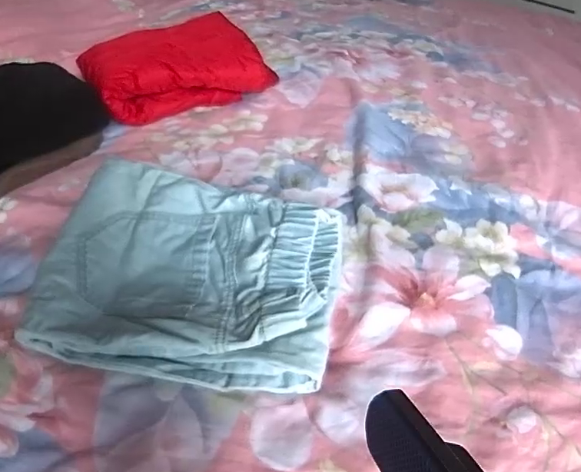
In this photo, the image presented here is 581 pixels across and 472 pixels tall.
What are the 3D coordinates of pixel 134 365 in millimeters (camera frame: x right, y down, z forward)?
(-108, 92, 313)

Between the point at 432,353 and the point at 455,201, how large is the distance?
0.616ft

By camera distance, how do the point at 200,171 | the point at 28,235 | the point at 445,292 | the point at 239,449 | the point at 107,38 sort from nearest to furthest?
the point at 239,449 < the point at 445,292 < the point at 28,235 < the point at 200,171 < the point at 107,38

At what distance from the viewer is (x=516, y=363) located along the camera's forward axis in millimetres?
331

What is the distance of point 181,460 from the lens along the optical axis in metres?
0.265

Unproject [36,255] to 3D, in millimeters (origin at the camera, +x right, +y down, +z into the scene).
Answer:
(-241, 18, 407)

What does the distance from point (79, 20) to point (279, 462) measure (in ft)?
3.641

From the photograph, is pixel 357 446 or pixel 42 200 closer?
pixel 357 446

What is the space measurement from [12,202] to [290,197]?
0.308 meters

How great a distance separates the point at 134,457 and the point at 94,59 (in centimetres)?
56.9

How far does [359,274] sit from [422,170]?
0.561 ft

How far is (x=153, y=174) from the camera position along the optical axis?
42.4 cm

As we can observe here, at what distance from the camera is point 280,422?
0.967 ft

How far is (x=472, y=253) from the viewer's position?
415 mm

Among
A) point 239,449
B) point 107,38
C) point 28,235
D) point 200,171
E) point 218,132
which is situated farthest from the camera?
point 107,38

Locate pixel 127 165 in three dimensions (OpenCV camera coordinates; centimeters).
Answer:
(-15.3, -6.8, 42.7)

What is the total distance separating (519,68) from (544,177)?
38.2 centimetres

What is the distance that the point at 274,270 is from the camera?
34.5 centimetres

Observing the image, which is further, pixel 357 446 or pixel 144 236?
pixel 144 236

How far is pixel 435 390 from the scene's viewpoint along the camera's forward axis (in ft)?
1.028

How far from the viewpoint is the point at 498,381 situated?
0.318m

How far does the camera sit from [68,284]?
1.128ft

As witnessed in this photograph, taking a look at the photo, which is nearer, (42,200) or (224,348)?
(224,348)
